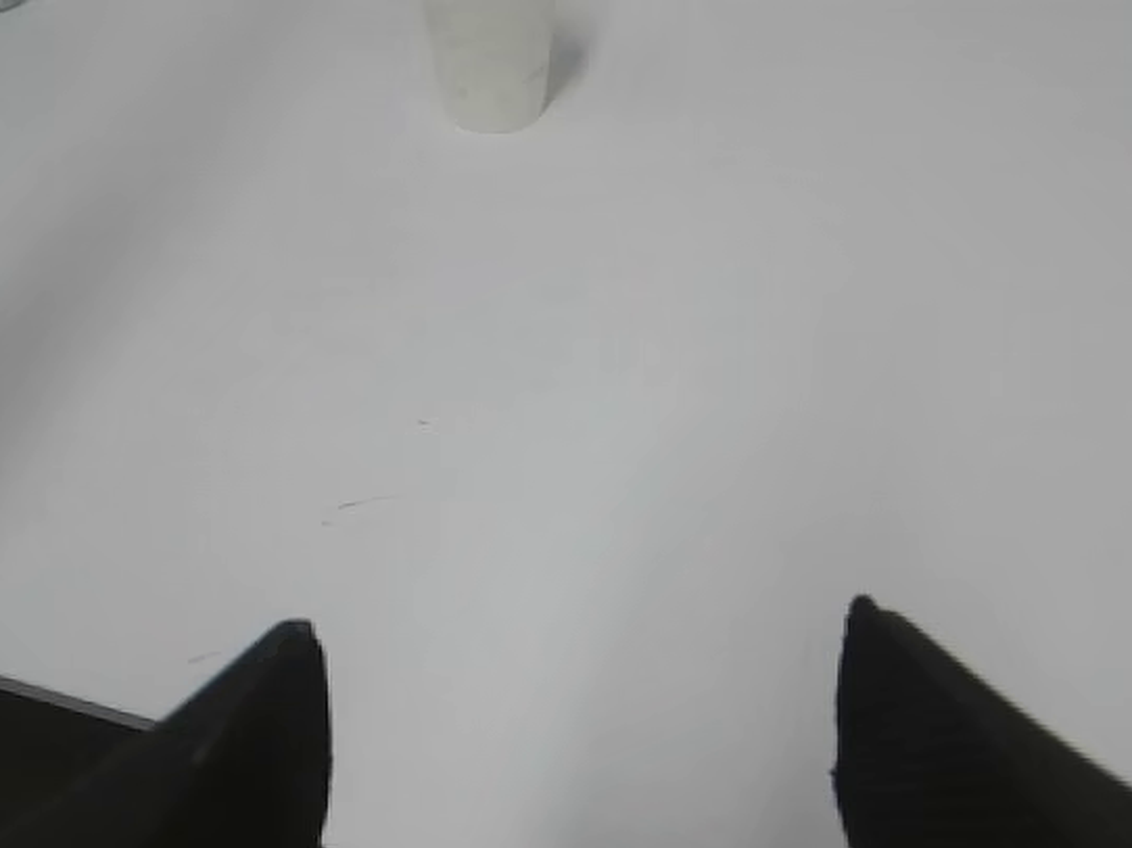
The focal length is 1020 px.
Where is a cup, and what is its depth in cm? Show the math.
Position in the image: (489, 59)
Opposite edges: (435, 66), (550, 66)
Size in pixels = 550 - 435 = 115 px
Actual size ~ 5.6 cm
Depth = focal length * actual size / size in pixels = 1020 * 5.6 / 115 = 49.7 cm
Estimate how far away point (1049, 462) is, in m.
0.408
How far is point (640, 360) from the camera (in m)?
0.433
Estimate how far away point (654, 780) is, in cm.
33.0
